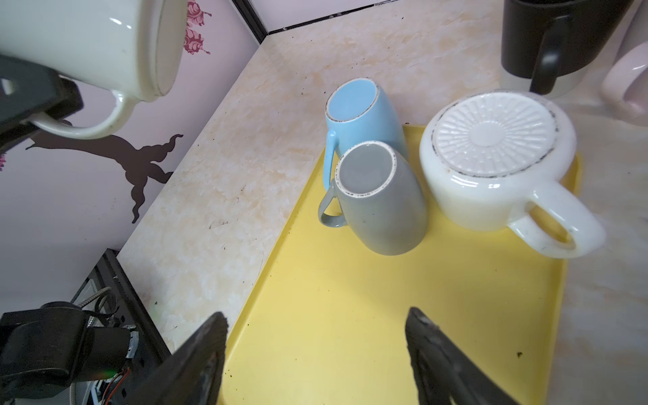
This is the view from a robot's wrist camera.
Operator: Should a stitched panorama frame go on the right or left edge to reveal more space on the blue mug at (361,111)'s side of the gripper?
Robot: right
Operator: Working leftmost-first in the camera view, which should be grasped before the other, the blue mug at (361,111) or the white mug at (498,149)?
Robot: the blue mug
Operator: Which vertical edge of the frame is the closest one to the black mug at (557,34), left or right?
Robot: right
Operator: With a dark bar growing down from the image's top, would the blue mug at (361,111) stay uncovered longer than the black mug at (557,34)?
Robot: yes
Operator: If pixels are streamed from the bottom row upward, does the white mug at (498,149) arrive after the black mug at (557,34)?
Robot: no
